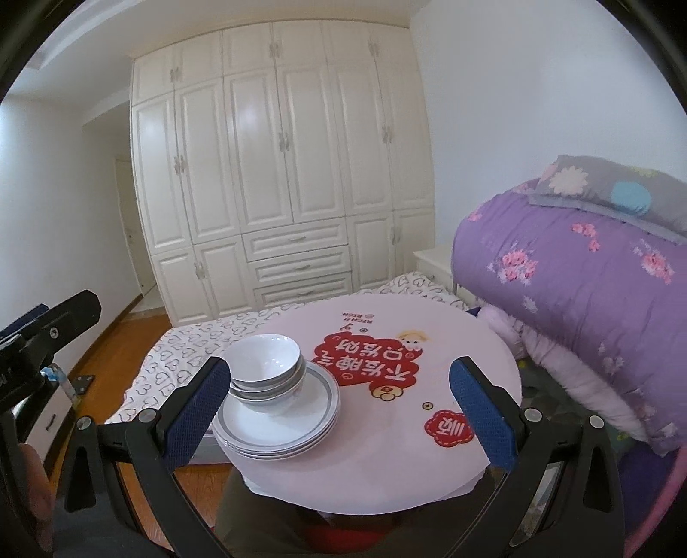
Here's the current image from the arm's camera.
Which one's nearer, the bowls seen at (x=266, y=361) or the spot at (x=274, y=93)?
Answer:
bowls seen at (x=266, y=361)
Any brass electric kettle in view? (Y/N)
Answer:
N
